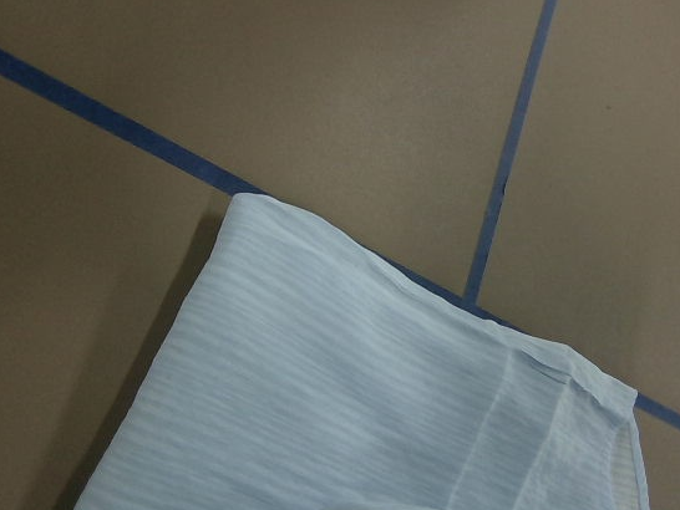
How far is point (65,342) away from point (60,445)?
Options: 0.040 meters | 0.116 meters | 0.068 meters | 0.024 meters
0.040 meters
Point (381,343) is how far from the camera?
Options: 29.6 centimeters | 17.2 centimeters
29.6 centimeters
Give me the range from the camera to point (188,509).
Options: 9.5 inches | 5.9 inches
9.5 inches
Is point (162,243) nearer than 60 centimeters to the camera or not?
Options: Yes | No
Yes
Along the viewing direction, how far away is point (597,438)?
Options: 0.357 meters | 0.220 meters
0.357 meters
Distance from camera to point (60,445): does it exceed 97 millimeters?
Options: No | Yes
Yes
